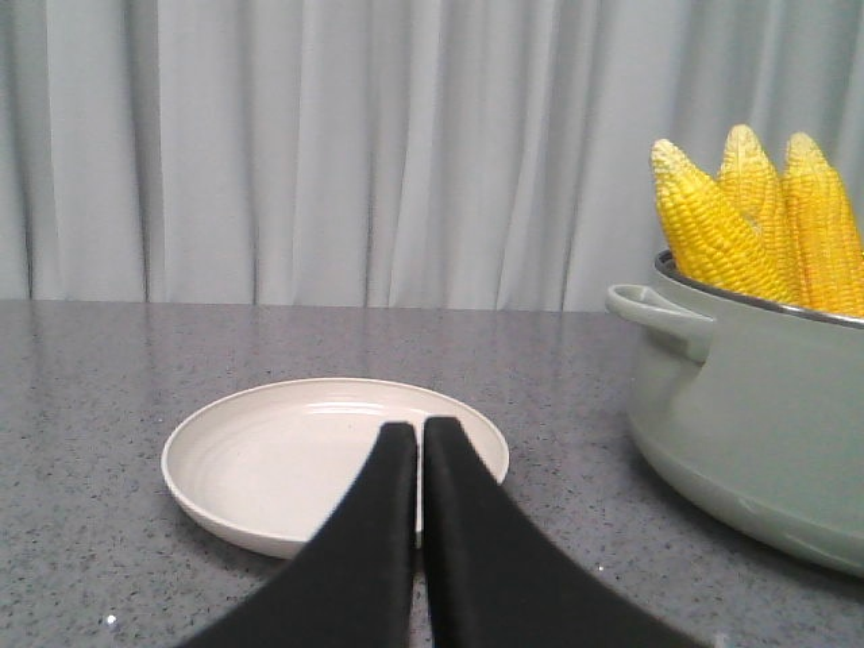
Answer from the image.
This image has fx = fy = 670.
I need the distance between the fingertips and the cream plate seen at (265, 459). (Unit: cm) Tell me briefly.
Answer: 31.5 cm away.
